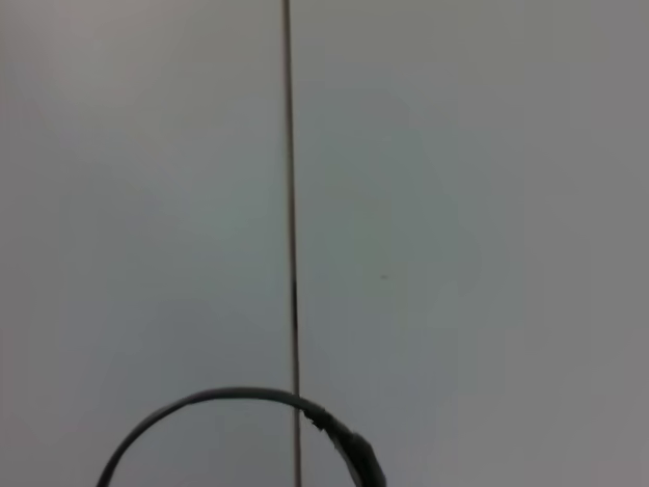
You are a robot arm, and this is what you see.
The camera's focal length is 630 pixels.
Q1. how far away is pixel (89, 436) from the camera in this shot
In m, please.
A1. 0.551 metres.

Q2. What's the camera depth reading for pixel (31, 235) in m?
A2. 0.568 metres.

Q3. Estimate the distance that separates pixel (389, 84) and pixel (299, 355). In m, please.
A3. 0.240 metres.

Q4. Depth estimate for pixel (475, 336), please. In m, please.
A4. 0.507 metres.

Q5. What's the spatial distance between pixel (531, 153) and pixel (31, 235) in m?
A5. 0.436 metres.

